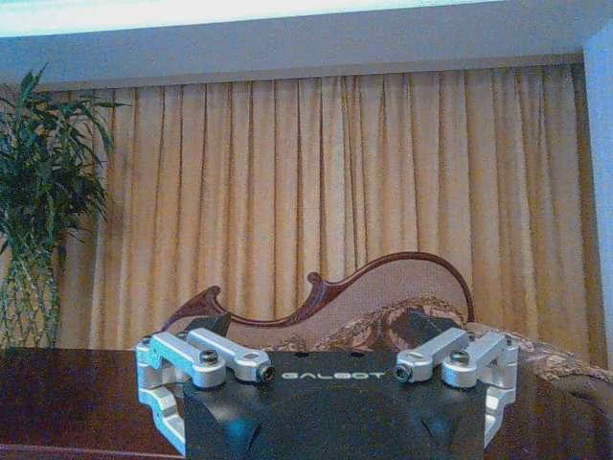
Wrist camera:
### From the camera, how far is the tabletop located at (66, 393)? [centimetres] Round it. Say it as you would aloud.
sixty centimetres

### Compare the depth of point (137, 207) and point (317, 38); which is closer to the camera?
point (317, 38)

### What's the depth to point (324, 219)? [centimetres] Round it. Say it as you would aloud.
two hundred fifty-five centimetres

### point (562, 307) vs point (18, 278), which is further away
point (562, 307)

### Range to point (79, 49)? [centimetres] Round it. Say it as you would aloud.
two hundred twenty-one centimetres

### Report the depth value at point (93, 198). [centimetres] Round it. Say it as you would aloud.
two hundred forty-one centimetres

